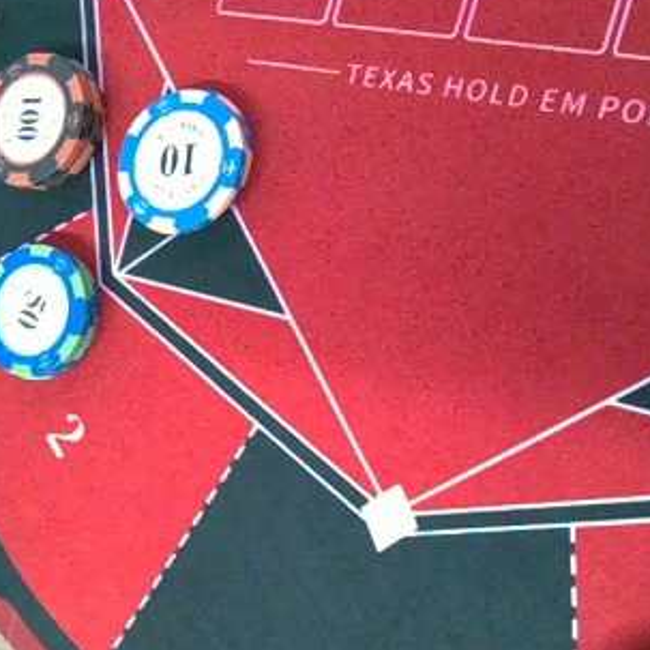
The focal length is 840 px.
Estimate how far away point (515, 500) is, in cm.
20.4
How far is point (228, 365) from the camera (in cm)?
23.6
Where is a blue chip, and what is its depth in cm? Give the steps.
Position in the image: (189, 146)
Edges: (131, 213), (235, 110)
Span in the image = √((235 − 131)² + (213 − 110)²) = 146 px
Real span ≈ 4.0 cm
Depth = focal length × real span ÷ span in the image = 840 × 4.0 ÷ 146 = 23.0 cm
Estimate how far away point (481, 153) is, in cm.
21.0
